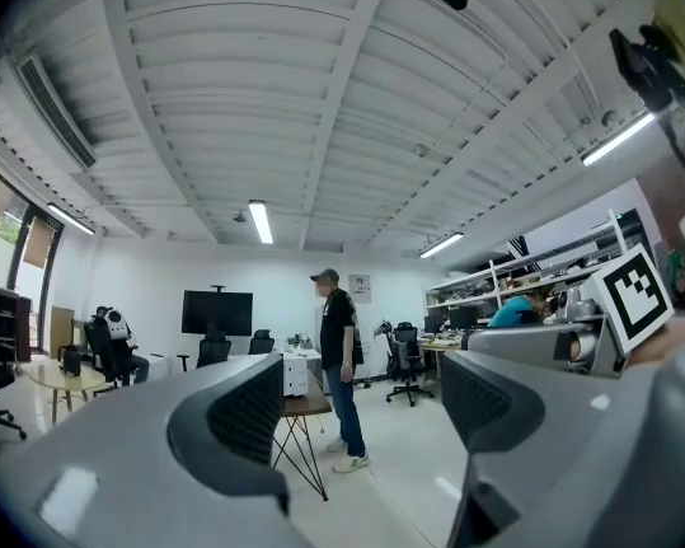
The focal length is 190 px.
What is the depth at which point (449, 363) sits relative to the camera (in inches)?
3.04

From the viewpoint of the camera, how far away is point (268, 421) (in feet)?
0.23

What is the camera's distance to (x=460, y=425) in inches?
2.42

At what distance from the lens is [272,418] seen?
0.07 metres

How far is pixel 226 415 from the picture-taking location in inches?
1.88

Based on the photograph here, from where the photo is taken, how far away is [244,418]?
0.06 metres

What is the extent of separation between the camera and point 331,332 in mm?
1471
